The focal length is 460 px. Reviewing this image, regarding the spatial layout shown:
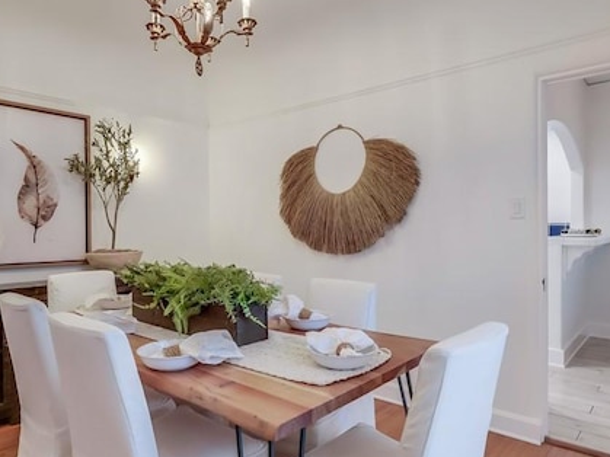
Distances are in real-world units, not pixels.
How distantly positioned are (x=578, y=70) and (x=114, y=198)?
330cm

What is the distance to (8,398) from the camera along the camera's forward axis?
274cm

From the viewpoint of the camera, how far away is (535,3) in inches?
104

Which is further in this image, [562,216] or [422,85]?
[562,216]

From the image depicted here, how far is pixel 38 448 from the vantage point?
173 cm

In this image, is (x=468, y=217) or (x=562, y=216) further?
(x=562, y=216)

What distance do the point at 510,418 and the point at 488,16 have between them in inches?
93.7

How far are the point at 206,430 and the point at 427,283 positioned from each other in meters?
1.89

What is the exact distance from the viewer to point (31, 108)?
322cm

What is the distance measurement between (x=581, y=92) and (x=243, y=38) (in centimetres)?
377

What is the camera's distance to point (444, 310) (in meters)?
3.00

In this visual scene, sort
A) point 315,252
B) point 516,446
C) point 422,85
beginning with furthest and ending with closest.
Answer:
point 315,252 > point 422,85 > point 516,446

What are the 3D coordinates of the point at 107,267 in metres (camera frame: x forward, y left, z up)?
(3.27, 1.43, -0.28)

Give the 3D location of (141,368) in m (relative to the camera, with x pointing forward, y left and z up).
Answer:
(1.51, 0.54, -0.47)

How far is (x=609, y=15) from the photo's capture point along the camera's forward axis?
242 centimetres

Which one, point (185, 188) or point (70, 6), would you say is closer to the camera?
point (70, 6)

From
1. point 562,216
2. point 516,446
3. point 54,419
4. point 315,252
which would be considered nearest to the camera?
point 54,419

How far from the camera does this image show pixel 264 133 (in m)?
4.07

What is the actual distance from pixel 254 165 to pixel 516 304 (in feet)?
8.02

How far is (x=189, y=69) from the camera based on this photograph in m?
4.28

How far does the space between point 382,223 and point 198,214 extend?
78.8 inches

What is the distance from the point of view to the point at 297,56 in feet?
12.4

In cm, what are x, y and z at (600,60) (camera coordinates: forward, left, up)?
(244, -152, 86)
